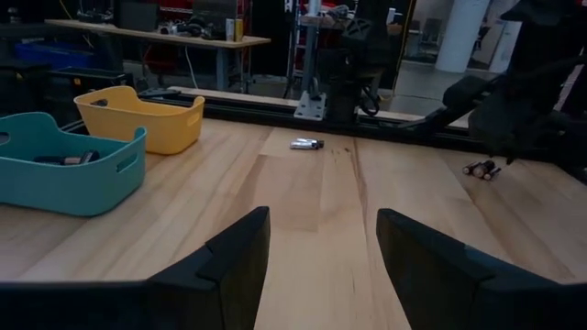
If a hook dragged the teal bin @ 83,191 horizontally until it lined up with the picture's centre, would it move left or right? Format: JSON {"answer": "right"}
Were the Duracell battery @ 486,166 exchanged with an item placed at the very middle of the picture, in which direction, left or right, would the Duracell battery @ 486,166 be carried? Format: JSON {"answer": "left"}
